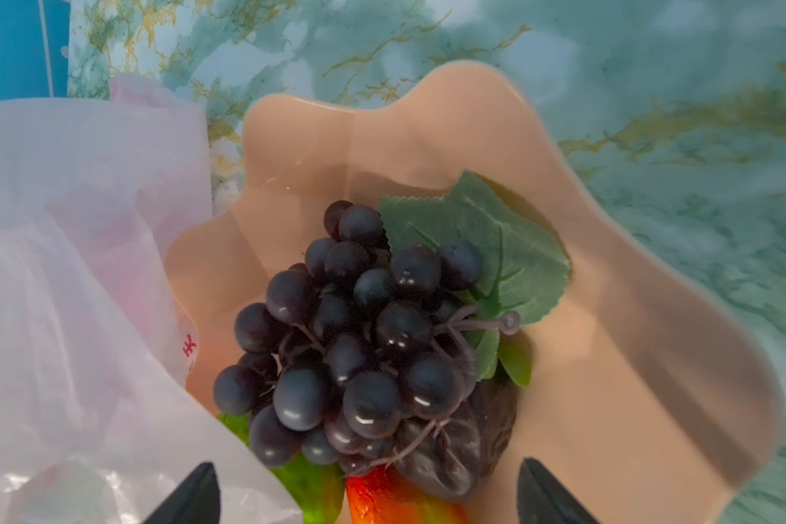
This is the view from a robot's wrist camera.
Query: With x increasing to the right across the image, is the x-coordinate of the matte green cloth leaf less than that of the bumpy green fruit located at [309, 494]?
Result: No.
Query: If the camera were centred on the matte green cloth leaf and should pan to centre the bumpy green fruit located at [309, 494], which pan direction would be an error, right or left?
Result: Right.
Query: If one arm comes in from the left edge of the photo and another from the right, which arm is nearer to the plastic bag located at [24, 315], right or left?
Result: Left.
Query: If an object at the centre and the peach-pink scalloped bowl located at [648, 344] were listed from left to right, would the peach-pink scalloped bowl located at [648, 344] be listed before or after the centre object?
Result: After.
